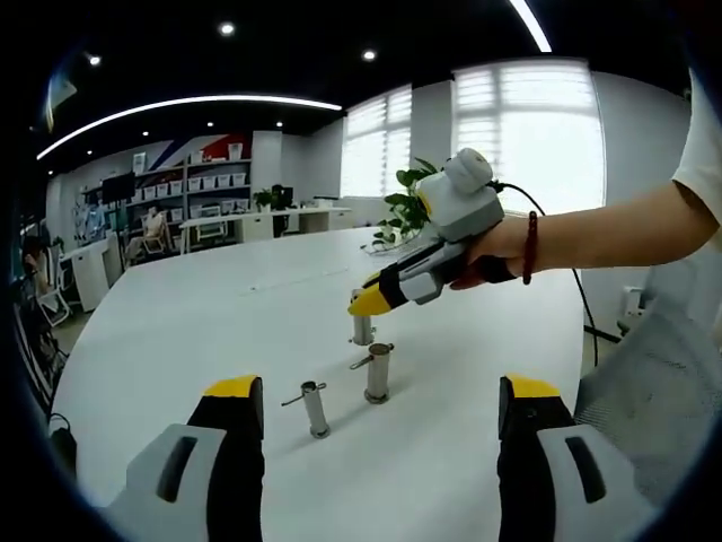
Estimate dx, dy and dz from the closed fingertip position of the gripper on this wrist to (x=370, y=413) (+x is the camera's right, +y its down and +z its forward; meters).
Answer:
(-0.010, 0.077, 0.091)

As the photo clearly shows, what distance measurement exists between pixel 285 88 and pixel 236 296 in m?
4.588

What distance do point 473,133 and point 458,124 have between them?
0.784 ft

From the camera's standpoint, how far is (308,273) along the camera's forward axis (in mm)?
589

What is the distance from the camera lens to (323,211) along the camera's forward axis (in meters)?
3.277

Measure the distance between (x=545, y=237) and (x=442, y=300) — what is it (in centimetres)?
30.8

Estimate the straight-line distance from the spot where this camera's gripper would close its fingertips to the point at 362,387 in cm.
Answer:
14.2

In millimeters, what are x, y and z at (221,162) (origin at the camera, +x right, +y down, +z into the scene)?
(-3186, -2326, 3718)

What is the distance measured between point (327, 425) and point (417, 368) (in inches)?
5.18

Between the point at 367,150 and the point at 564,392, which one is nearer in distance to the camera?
the point at 564,392

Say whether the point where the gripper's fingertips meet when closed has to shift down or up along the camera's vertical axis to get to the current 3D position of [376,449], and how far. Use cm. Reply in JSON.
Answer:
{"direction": "down", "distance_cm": 9.1}

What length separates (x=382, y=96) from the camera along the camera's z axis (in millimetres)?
3125

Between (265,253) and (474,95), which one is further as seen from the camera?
(474,95)

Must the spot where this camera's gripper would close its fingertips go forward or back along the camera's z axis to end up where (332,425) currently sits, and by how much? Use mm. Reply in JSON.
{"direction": "forward", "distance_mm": 73}

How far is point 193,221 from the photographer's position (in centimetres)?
240.7

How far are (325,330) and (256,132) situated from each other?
18.532 ft

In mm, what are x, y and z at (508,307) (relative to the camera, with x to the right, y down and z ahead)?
(270, 66, 437)

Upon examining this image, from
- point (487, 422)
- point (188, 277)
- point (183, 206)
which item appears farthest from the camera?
point (183, 206)

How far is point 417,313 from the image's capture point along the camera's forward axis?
414 millimetres

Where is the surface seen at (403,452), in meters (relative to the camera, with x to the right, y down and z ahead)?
(0.022, 0.151, 0.163)

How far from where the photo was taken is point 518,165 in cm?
192.5

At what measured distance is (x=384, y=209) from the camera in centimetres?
353.0

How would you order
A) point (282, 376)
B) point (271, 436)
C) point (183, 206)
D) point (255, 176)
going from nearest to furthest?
1. point (271, 436)
2. point (282, 376)
3. point (183, 206)
4. point (255, 176)

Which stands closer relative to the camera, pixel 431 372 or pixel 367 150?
pixel 431 372

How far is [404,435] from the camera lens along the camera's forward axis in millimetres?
181

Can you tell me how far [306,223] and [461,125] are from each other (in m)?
2.824

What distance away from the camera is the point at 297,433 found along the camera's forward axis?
6.88 inches
